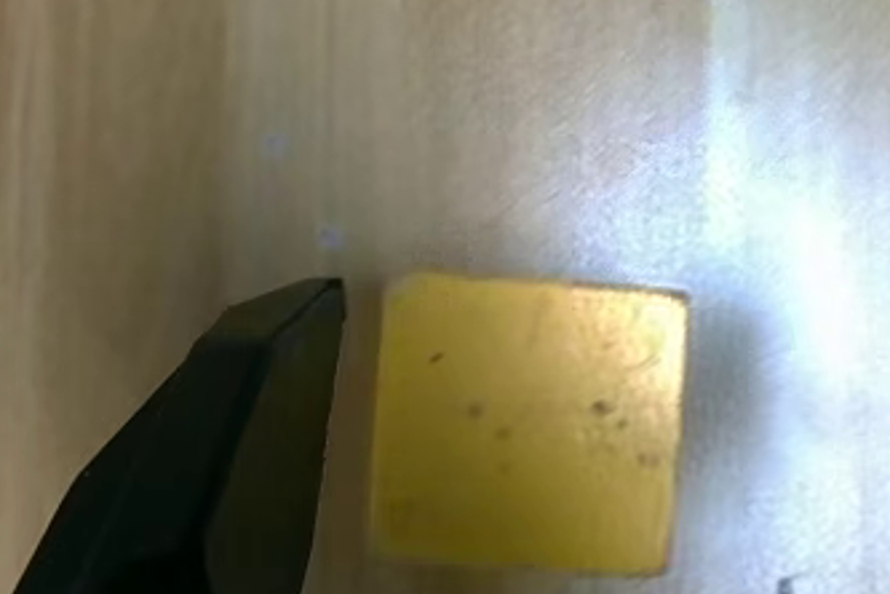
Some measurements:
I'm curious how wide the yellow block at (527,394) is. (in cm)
3.5 cm
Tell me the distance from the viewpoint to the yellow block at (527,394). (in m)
0.121 m
